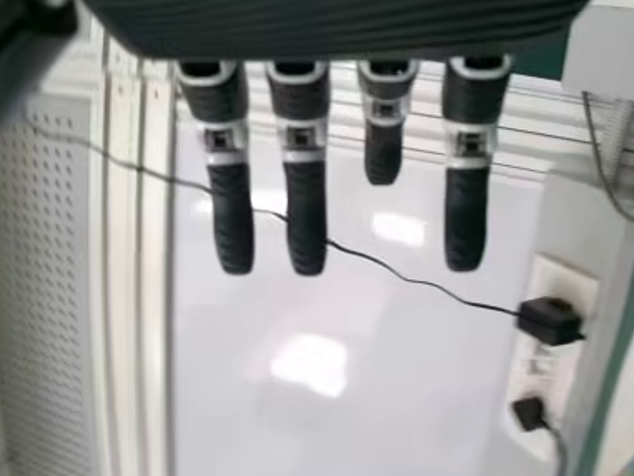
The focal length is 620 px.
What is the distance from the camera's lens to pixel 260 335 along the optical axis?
2.669ft

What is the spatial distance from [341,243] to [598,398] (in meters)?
0.340

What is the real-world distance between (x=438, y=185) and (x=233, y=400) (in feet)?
1.359

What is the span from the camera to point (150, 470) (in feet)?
3.019

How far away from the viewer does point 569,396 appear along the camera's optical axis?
0.603 m

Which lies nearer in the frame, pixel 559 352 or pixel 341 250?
pixel 559 352

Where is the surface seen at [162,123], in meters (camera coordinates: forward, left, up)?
(0.776, 0.198, 0.145)

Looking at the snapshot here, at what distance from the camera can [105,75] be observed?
2.560 feet

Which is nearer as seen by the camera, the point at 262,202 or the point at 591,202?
the point at 591,202

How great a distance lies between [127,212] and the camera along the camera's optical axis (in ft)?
2.677

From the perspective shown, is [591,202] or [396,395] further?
[396,395]

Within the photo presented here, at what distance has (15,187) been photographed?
86.9 centimetres

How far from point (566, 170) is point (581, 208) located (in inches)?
2.37

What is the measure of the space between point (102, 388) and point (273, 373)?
0.284 meters

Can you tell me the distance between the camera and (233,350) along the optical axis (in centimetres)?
83.4

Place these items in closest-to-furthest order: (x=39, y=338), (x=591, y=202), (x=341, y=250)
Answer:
(x=591, y=202) < (x=341, y=250) < (x=39, y=338)

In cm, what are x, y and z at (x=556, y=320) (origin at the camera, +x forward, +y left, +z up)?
(56.2, -22.5, -7.8)

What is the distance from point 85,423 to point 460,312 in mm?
616

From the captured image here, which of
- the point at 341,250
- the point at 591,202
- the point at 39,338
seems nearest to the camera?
the point at 591,202

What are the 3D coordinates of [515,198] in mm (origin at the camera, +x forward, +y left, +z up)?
(668, -218, 43)

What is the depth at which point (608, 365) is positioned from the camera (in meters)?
0.572

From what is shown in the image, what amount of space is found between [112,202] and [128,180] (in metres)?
0.043

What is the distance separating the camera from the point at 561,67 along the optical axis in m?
0.616
